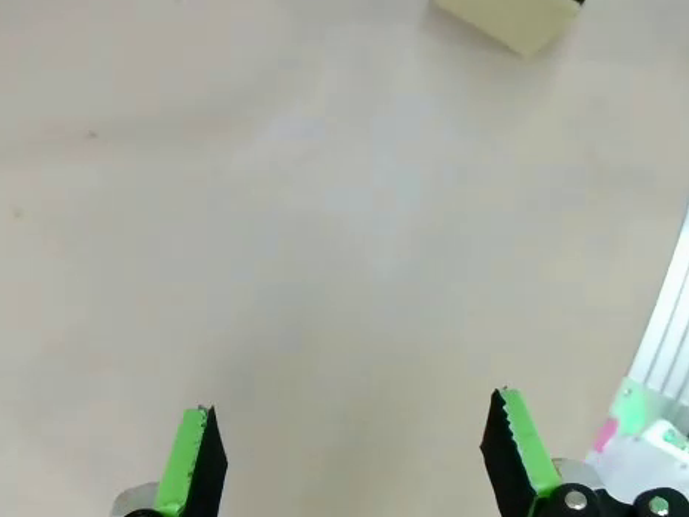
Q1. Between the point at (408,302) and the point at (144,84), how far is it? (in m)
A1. Around 0.238 m

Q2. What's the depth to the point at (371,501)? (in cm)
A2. Around 36.0 cm

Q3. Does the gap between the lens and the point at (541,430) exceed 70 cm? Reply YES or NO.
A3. NO

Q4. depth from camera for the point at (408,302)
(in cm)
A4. Around 36.0 cm

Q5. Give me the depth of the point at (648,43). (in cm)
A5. Around 37.5 cm

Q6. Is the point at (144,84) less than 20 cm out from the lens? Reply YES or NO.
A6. NO

